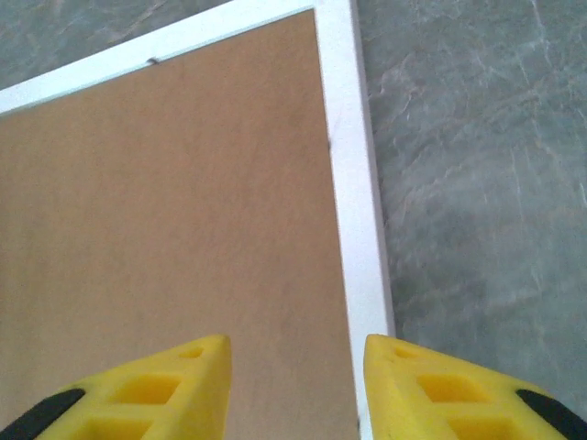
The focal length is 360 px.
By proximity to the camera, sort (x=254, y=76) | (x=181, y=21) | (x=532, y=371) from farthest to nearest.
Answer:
(x=181, y=21) → (x=254, y=76) → (x=532, y=371)

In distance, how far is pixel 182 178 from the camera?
0.22 metres

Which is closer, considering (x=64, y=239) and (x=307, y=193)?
(x=307, y=193)

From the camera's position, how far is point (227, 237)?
0.682ft

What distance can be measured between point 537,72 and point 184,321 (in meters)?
0.23

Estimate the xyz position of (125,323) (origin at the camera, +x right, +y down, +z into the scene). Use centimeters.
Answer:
(-11.2, 6.9, 23.1)

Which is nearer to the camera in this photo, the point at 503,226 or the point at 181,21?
the point at 503,226

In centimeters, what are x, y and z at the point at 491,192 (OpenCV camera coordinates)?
(9.4, -1.2, 17.2)

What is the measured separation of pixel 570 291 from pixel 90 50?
345 millimetres

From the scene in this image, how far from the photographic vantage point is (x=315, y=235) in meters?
0.19

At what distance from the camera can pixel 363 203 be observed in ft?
0.60

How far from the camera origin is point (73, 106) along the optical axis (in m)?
0.26

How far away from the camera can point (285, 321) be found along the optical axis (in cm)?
19.4

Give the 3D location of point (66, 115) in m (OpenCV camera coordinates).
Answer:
(-0.167, -0.073, 0.257)

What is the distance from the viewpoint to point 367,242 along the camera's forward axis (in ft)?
0.59

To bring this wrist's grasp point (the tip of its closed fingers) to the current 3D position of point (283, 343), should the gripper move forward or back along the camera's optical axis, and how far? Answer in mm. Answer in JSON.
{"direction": "forward", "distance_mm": 101}

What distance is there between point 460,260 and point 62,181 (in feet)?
0.87

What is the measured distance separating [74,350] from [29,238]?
0.09 m

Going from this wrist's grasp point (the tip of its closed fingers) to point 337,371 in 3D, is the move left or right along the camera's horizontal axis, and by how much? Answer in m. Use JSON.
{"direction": "right", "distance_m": 0.021}

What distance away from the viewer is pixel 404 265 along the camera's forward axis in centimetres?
18.6

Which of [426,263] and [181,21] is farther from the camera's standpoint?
[181,21]

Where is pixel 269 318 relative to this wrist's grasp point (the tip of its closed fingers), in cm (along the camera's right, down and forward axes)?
(-1.6, 2.1, 10.5)

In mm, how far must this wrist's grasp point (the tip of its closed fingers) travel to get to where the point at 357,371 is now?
101

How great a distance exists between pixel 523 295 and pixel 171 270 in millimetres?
191

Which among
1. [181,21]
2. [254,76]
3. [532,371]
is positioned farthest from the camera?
[181,21]

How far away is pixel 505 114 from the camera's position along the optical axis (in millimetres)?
171

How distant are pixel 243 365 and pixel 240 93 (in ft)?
0.51
